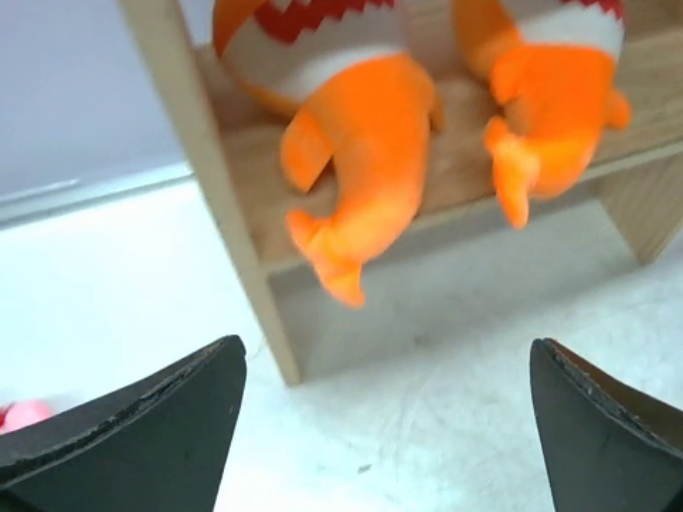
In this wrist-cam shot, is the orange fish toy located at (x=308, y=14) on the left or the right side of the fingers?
left

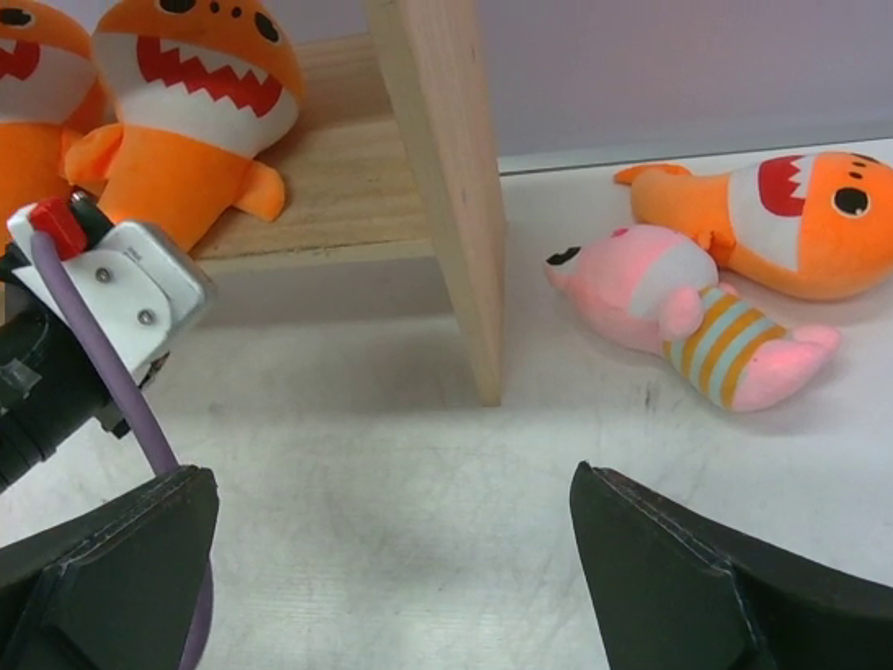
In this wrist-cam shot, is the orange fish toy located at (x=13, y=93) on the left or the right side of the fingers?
left

